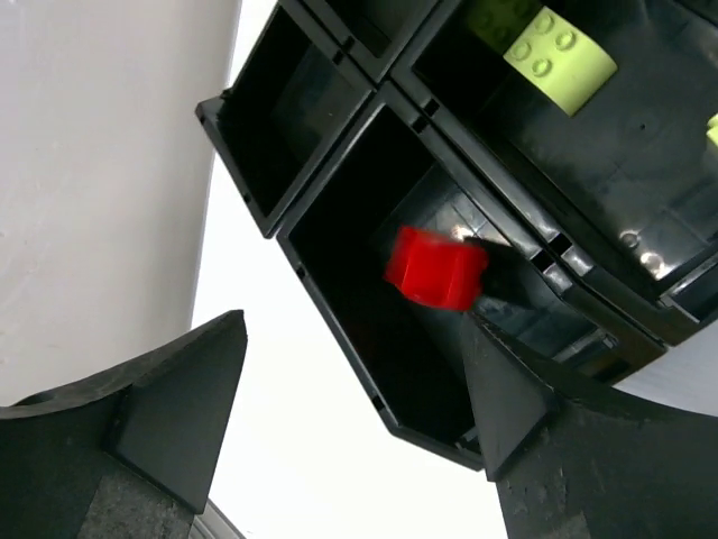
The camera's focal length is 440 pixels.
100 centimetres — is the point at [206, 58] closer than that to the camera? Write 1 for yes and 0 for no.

1

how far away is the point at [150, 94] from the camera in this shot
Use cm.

about 45.4 centimetres

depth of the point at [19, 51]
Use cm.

about 37.2 centimetres

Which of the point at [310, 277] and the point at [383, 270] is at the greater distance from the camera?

the point at [383, 270]

